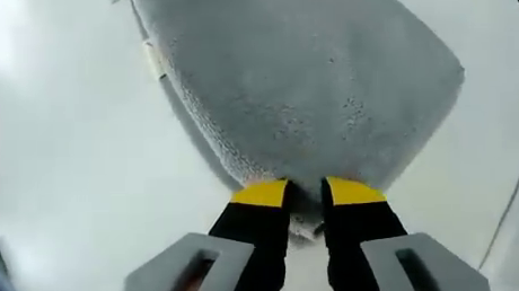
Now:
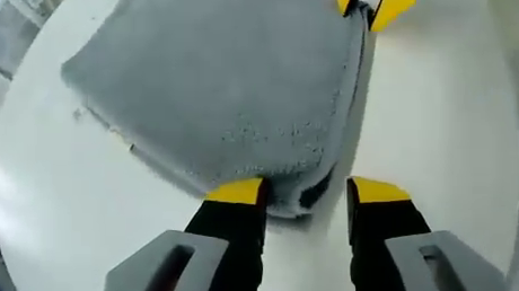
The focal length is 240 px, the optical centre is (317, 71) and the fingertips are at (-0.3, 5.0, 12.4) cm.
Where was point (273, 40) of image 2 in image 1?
[363, 51]
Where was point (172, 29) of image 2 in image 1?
out of view
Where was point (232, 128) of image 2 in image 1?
[277, 110]
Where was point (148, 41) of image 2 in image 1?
out of view
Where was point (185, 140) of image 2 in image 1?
[226, 101]
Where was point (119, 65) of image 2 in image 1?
out of view
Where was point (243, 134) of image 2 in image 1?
[287, 125]
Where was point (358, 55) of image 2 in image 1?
[436, 110]
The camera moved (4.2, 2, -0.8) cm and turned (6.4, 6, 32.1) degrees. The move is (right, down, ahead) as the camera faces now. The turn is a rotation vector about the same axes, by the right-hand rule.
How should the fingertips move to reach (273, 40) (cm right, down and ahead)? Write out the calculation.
Same point in image 1: (363, 51)
Lens distortion: small
With the camera's turn undone = (363, 51) rotated by (-6.4, -6, -32.1) degrees = (328, 62)
Disparity in x = 328 - 273 = 55 px
Pixels from centre = 328 - 317 = 11 px
Depth = (focal length * move right - pixels from centre * move ahead) / disparity = (240 * 4.2 - 11 * (-0.8)) / 55 = (1008 - (-8.8)) / 55 = 1016.8 / 55 = 18.5 cm
Right of the camera = (x - centre x) * depth / focal length = (273 - 317) * 18.5 / 240 = -3.4 cm
Down from the camera = (y - centre y) * depth / focal length = (40 - 71) * 18.5 / 240 = -2.4 cm
From the fingertips = (right, down, depth) - fingertips = (-3.4, -2.4, 18.5) - (-0.3, 5.0, 12.4) = (-3.1, -7.4, 6.1) cm
Would closing now pinch that exact spot? no
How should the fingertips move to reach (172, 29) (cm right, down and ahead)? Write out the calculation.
Same point in image 1: out of view, so can't triangulate
Depth by eye: about 20.1 cm
Right of the camera: about -14.2 cm
Down from the camera: about -4.0 cm
From the fingertips = (right, down, depth) - fingertips = (-14.2, -4.0, 20.1) - (-0.3, 5.0, 12.4) = (-13.9, -9.0, 7.7) cm
Would closing now pinch that exact spot? no
